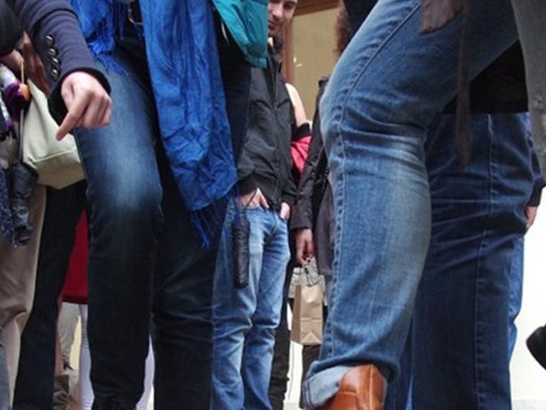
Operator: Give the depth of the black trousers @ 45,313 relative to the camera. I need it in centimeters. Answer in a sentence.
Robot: The black trousers @ 45,313 has a depth from the camera of 266.7 centimeters.
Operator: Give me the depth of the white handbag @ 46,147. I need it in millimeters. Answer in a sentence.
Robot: Seen from the camera, the white handbag @ 46,147 lies at a depth of 2267 millimeters.
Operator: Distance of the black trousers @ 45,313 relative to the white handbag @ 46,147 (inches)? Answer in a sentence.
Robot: Between the white handbag @ 46,147 and the black trousers @ 45,313, the distance is 19.5 inches.
